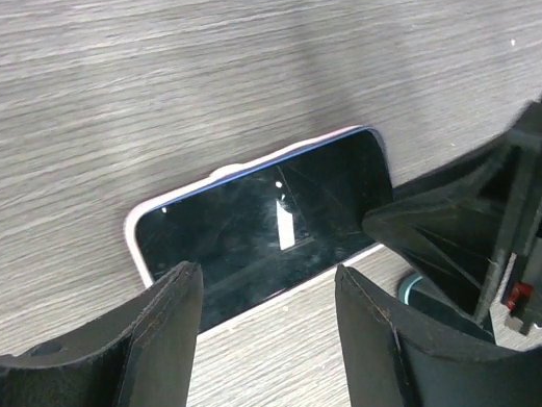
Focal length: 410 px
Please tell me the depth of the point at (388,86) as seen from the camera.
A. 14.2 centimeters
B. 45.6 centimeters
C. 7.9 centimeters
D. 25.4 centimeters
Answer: D
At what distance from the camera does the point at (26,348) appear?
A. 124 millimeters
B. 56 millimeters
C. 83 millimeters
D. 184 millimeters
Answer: D
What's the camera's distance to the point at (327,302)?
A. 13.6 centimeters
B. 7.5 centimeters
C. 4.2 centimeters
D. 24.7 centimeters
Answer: D
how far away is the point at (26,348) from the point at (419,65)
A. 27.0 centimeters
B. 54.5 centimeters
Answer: A
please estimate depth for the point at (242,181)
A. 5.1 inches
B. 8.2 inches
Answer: B
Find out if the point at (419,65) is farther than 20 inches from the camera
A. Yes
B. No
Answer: B
